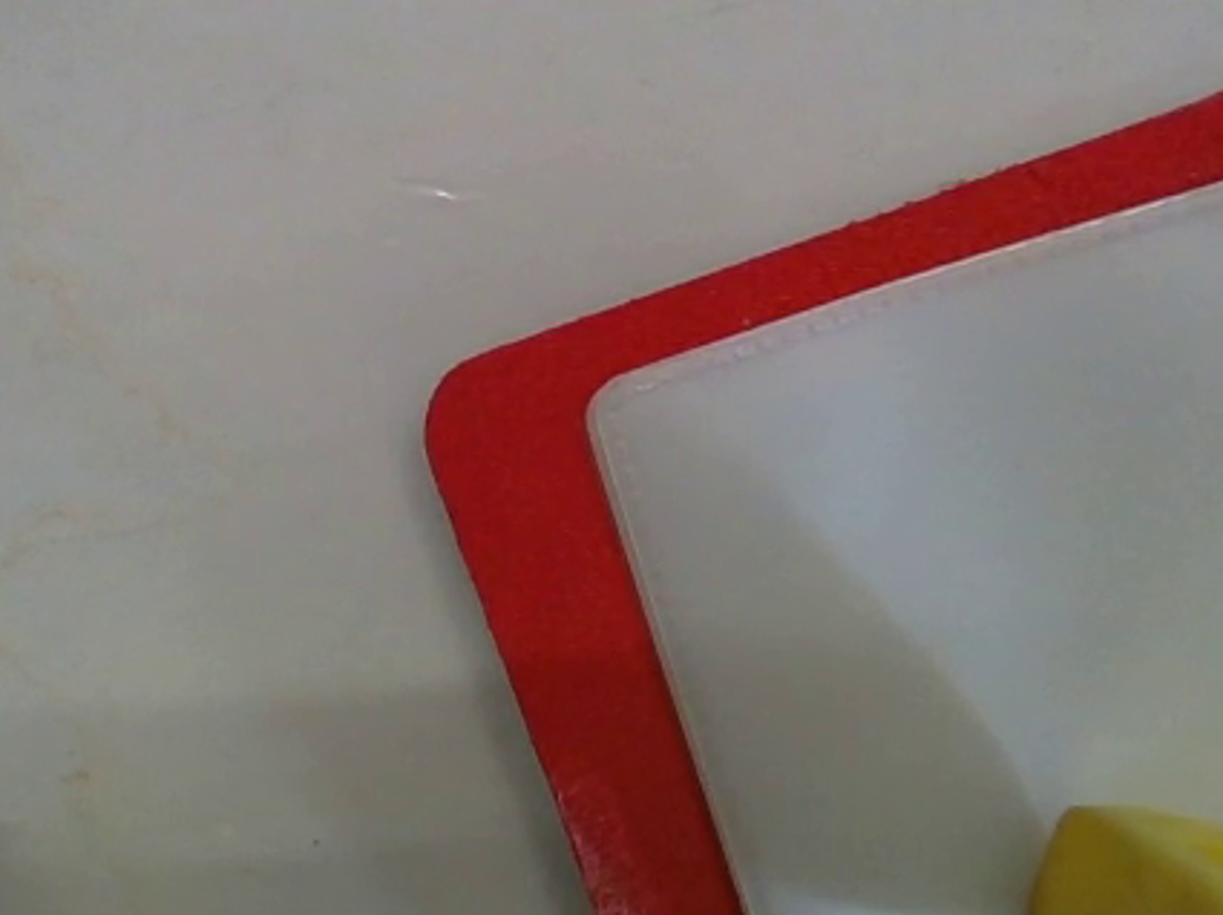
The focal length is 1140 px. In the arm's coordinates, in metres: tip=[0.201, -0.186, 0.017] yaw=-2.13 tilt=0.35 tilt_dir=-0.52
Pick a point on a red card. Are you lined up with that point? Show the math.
Red card: at (505, 433)
Going straight down, the gripper lands at: (490, 843)
Error right in the image ≈ 0.002 m
Error up in the image ≈ 0.037 m
Image right, in the arm's axes = (cos(yaw), sin(yaw)) = (cos(-2.13), sin(-2.13)) = (-0.531, -0.848)
Image up, in the arm's axes = (-sin(yaw), cos(yaw)) = (0.848, -0.531)
Move = error right × image right + error up × image up = 0.002 × (-0.531, -0.848) + 0.037 × (0.848, -0.531) = (0.030, -0.021) m
Target = tip + move = (0.201, -0.186) + (0.030, -0.021) = (0.231, -0.207) m
Distance to move = √(0.030² + (-0.021)²) = 0.037 m
Lined up (within 0.02 m)? 0.037 ≥ 0.02, so no
